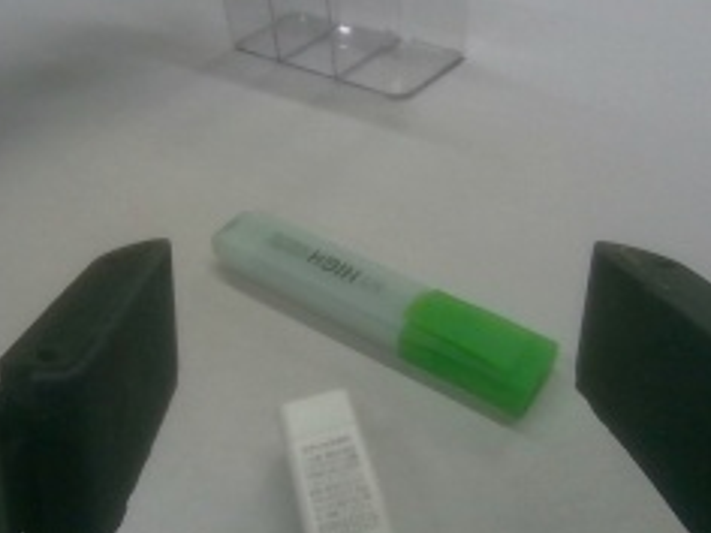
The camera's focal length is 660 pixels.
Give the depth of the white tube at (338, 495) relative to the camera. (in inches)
Roughly 5.8 in from the viewpoint.
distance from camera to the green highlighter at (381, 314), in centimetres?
It's roughly 19.8 cm from the lens.
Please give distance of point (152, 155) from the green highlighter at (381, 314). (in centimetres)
That's roughly 15.6 cm.
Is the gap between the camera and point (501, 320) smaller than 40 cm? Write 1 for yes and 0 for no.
1
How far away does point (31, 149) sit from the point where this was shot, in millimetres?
307 mm or so.
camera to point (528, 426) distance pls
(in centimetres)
Depth: 18.3 cm.
